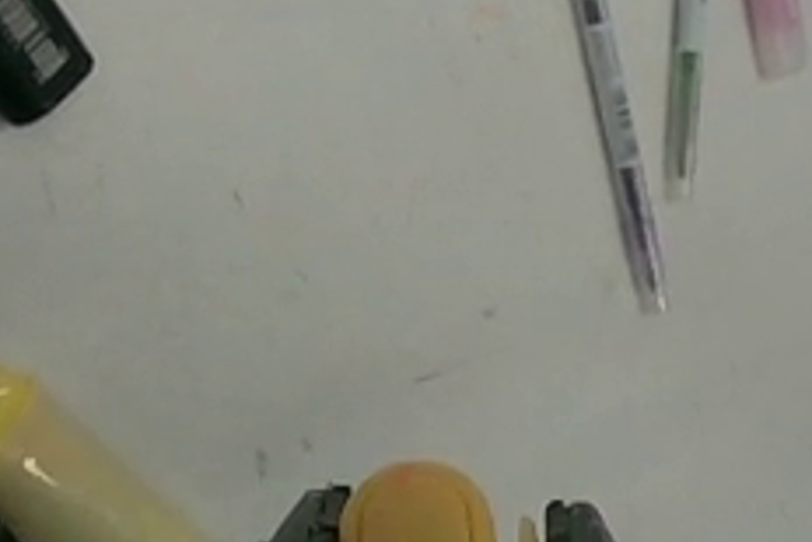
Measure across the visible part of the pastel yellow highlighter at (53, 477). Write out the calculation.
Physical size ≈ 2.5 cm
Edge pixels: (7, 527), (93, 435)
Size in pixels = √((93 − 7)² + (527 − 435)²) = 126 px
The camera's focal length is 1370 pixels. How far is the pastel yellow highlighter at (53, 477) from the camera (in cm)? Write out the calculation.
Depth = focal length × physical size / size in pixels = 1370 × 2.5 / 126 = 27.2 cm
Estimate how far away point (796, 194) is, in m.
0.562
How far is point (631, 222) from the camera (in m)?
0.465
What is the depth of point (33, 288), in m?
0.290
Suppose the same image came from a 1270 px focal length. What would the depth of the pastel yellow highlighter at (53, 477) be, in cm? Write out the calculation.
Depth = focal length × physical size / size in pixels = 1270 × 2.5 / 126 = 25.2 cm
